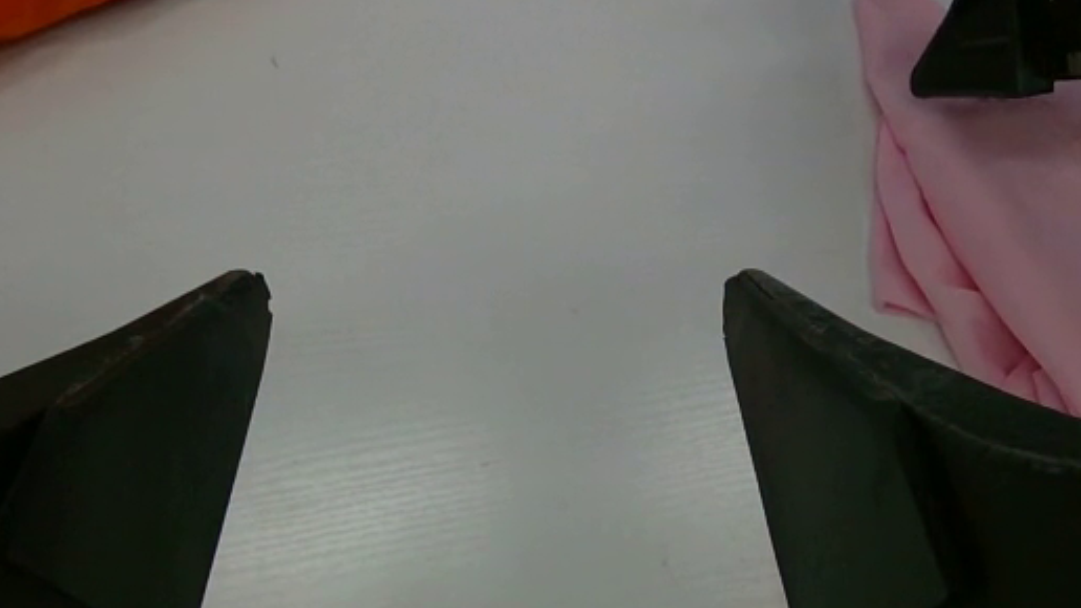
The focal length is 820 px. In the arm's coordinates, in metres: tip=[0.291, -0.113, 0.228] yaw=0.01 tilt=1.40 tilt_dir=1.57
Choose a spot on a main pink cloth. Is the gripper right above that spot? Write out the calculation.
Main pink cloth: pixel (1033, 229)
Spot straight below the gripper: (488, 488)
Gap right in the picture ≈ 0.245 m
Gap up in the picture ≈ 0.105 m
Picture right, in the arm's axes = (cos(yaw), sin(yaw)) = (cos(0.01), sin(0.01)) = (1.000, 0.010)
Picture up, in the arm's axes = (-sin(yaw), cos(yaw)) = (-0.010, 1.000)
Move = gap right × picture right + gap up × picture up = 0.245 × (1.000, 0.010) + 0.105 × (-0.010, 1.000) = (0.244, 0.107) m
Goal = tip + move = (0.291, -0.113) + (0.244, 0.107) = (0.535, -0.006) m
Distance to move = √(0.244² + 0.107²) = 0.266 m
Lined up (within 0.02 m)? 0.266 ≥ 0.02, so no
